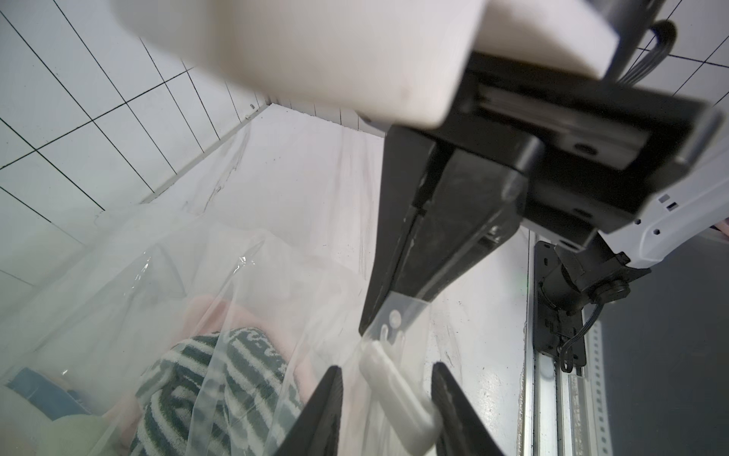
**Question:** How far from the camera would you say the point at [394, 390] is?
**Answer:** Around 83 mm

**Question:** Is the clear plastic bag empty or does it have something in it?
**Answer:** The bag has something in it, including a striped item.

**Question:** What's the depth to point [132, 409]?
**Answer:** Around 300 mm

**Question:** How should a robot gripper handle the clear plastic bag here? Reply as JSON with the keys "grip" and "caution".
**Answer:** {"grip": "pinch the edge of the plastic gently", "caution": "move slowly so the thin plastic does not tear or snag"}

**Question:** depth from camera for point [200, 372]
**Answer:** Around 326 mm

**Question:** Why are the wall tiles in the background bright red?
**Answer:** They aren't red; they're white.

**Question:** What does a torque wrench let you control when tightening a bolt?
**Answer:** The amount of torque applied

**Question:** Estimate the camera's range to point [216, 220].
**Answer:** Around 459 mm

